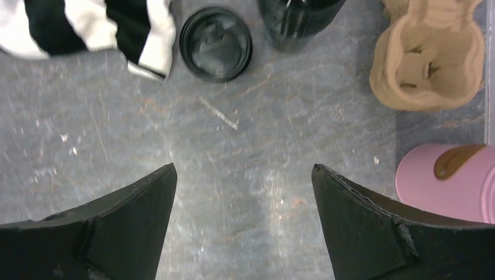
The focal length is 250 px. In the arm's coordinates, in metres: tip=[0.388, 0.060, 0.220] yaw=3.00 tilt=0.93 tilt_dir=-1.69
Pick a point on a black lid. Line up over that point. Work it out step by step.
Black lid: at (215, 41)
Where the gripper would land: (249, 158)
Error right in the image ≈ -0.043 m
Error up in the image ≈ 0.155 m
Image right, in the arm's axes = (cos(yaw), sin(yaw)) = (cos(3.00), sin(3.00)) = (-0.990, 0.141)
Image up, in the arm's axes = (-sin(yaw), cos(yaw)) = (-0.141, -0.990)
Move = error right * image right + error up * image up = -0.043 * (-0.990, 0.141) + 0.155 * (-0.141, -0.990) = (0.021, -0.160) m
New position = tip + move = (0.388, 0.060) + (0.021, -0.160) = (0.409, -0.100) m
Distance to move = sqrt(0.021^2 + (-0.160)^2) = 0.161 m
Already lined up (within 0.02 m)? 0.161 >= 0.02, so no
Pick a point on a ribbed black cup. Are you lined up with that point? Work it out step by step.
Ribbed black cup: at (294, 20)
Where the gripper would land: (249, 158)
Error right in the image ≈ 0.046 m
Error up in the image ≈ 0.137 m
Image right, in the arm's axes = (cos(yaw), sin(yaw)) = (cos(3.00), sin(3.00)) = (-0.990, 0.141)
Image up, in the arm's axes = (-sin(yaw), cos(yaw)) = (-0.141, -0.990)
Move = error right * image right + error up * image up = 0.046 * (-0.990, 0.141) + 0.137 * (-0.141, -0.990) = (-0.065, -0.129) m
New position = tip + move = (0.388, 0.060) + (-0.065, -0.129) = (0.323, -0.069) m
Distance to move = sqrt((-0.065)^2 + (-0.129)^2) = 0.144 m
Lined up (within 0.02 m)? 0.144 >= 0.02, so no
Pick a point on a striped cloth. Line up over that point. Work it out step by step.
Striped cloth: at (48, 27)
Where the gripper would land: (249, 158)
Error right in the image ≈ -0.259 m
Error up in the image ≈ 0.171 m
Image right, in the arm's axes = (cos(yaw), sin(yaw)) = (cos(3.00), sin(3.00)) = (-0.990, 0.141)
Image up, in the arm's axes = (-sin(yaw), cos(yaw)) = (-0.141, -0.990)
Move = error right * image right + error up * image up = -0.259 * (-0.990, 0.141) + 0.171 * (-0.141, -0.990) = (0.232, -0.206) m
New position = tip + move = (0.388, 0.060) + (0.232, -0.206) = (0.620, -0.146) m
Distance to move = sqrt(0.232^2 + (-0.206)^2) = 0.310 m
Already lined up (within 0.02 m)? 0.310 >= 0.02, so no
